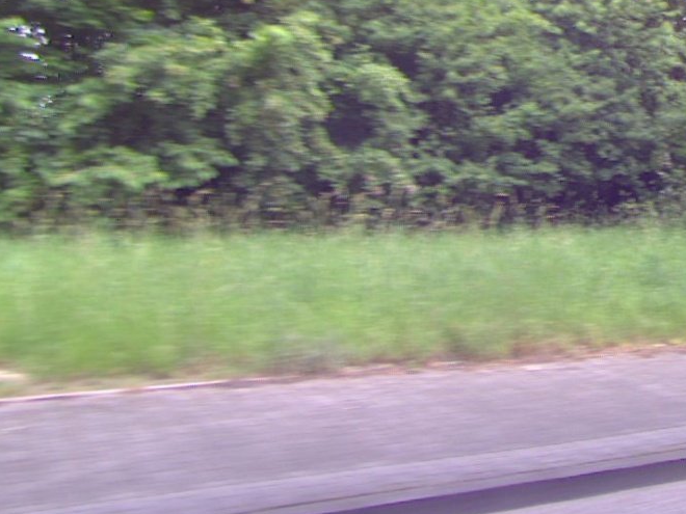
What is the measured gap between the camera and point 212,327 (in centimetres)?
826

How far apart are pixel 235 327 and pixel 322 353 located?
0.87 metres

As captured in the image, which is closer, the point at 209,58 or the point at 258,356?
the point at 258,356

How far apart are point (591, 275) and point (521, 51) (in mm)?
8034

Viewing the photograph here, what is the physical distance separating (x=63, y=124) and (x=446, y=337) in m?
6.96

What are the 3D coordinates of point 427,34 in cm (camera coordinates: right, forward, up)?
(130, 1559, 327)

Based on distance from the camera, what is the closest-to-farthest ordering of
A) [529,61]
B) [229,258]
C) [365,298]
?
[365,298], [229,258], [529,61]

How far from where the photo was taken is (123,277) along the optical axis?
9815 mm

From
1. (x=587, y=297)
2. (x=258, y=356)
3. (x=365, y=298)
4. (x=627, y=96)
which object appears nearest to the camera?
(x=258, y=356)

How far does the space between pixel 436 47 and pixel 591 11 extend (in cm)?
394

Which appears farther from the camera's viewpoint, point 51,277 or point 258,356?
point 51,277

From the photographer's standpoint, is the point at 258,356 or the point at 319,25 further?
the point at 319,25

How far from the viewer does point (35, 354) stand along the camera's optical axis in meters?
8.09

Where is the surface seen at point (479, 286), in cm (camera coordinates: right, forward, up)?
(122, 905, -25)

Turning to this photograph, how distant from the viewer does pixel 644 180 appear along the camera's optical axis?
781 inches

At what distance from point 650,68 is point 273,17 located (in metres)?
9.13

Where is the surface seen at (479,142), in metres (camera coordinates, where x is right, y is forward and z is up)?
(2.30, 17.11, 1.85)

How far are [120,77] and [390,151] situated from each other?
4.08 m

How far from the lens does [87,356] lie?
7944mm

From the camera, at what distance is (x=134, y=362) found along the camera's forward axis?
26.0 ft

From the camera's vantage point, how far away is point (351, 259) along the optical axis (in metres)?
9.25

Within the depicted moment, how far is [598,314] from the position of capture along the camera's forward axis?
8.69 m

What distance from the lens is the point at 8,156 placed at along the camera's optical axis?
13.6m
